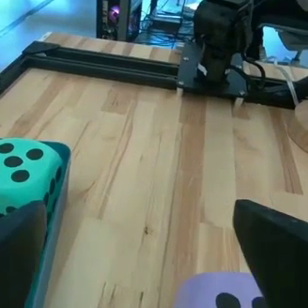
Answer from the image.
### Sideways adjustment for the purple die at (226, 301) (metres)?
Just about 0.066 metres right.

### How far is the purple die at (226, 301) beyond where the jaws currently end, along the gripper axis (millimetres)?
The purple die at (226, 301): 66 millimetres.

